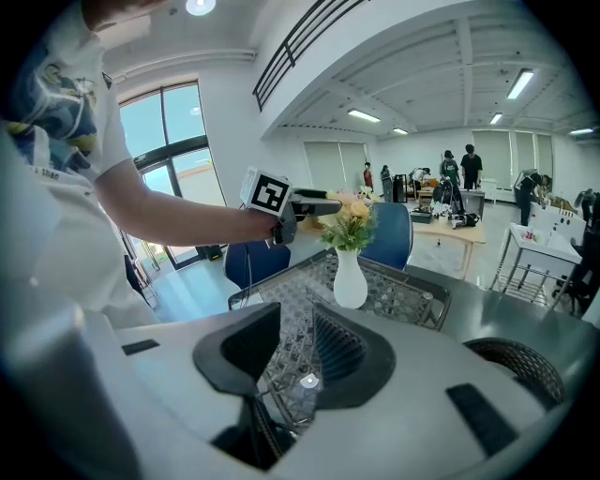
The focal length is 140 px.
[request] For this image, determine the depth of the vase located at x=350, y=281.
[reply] Around 0.369 m.
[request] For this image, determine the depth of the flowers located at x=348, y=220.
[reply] Around 0.300 m.
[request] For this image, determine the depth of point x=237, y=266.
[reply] Around 0.887 m.
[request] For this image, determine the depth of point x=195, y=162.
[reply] Around 2.662 m.
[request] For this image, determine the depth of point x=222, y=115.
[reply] Around 2.463 m.
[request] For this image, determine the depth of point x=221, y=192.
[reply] Around 3.009 m.
